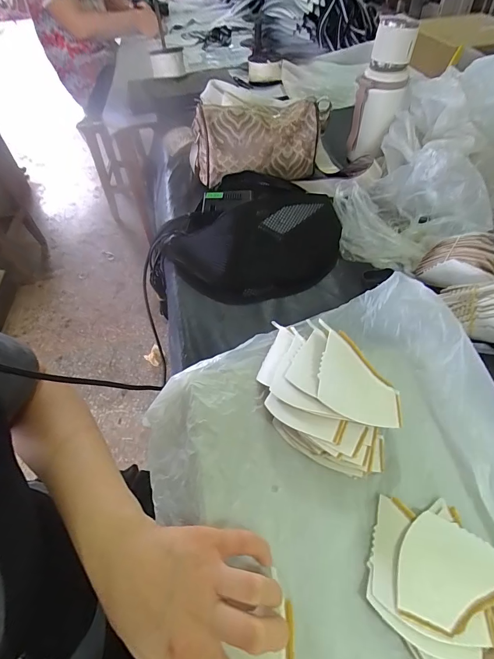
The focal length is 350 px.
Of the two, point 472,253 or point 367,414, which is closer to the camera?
point 367,414

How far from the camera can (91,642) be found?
11.74 inches

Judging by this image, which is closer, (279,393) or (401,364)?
(279,393)

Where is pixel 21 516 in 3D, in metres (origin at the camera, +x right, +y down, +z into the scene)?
(-0.199, 0.165, 0.304)

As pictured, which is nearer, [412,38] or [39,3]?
[412,38]

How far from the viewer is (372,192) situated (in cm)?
57.8

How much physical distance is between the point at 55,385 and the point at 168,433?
4.97 inches

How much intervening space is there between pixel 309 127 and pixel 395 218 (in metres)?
0.24

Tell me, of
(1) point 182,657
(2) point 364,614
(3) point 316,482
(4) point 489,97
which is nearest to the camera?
(1) point 182,657

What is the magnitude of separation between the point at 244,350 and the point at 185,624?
0.25 m

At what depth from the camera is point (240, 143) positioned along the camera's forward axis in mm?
617

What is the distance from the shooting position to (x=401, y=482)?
0.31 m

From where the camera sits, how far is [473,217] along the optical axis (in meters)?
0.50

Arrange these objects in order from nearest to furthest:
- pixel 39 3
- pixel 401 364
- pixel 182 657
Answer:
pixel 182 657, pixel 401 364, pixel 39 3

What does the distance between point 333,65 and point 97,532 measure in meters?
1.28

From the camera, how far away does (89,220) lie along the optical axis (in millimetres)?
1867

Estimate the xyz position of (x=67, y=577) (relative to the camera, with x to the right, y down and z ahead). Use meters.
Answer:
(-0.156, 0.216, 0.300)

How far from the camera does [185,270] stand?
20.27 inches

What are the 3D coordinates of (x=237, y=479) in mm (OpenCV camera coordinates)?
(-8, 134, 309)

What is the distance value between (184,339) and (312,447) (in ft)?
0.68

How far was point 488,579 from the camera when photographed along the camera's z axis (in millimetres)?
251

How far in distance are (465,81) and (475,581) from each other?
71.0 centimetres

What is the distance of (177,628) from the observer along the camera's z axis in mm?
222
